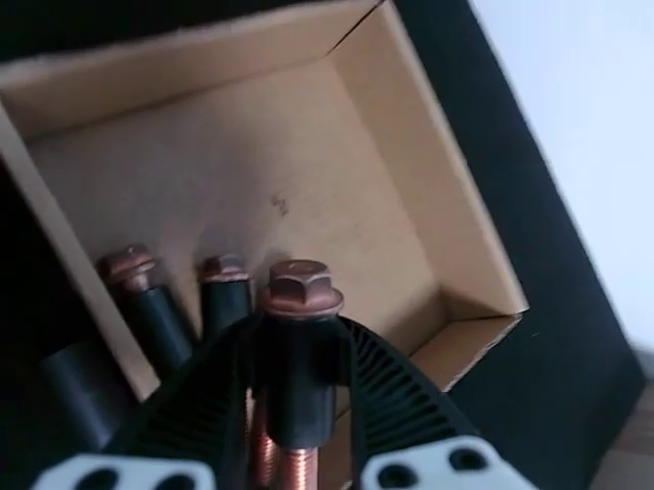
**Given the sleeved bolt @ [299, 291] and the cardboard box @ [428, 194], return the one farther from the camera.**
The cardboard box.

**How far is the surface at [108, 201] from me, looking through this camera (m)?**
Roughly 0.175 meters.

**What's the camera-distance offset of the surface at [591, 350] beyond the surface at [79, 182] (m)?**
Roughly 0.147 meters.

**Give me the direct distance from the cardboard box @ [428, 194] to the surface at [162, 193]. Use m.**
Roughly 0.129 meters.

